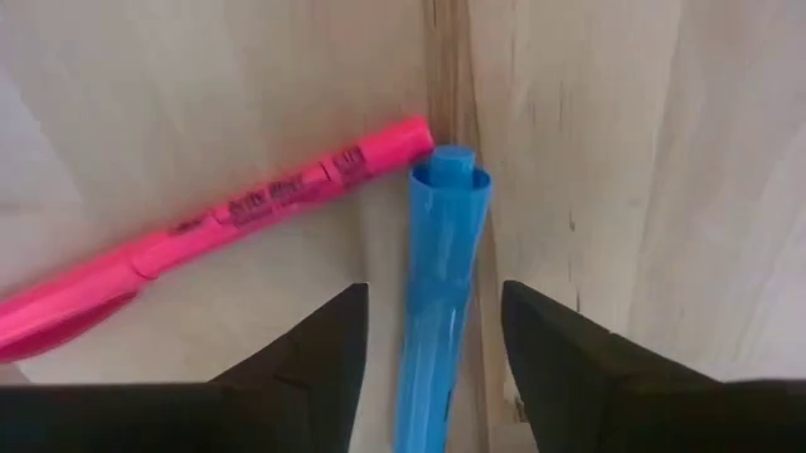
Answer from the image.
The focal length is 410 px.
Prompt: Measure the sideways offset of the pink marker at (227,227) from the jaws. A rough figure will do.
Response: 2 in left

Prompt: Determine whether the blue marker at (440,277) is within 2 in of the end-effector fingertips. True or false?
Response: True

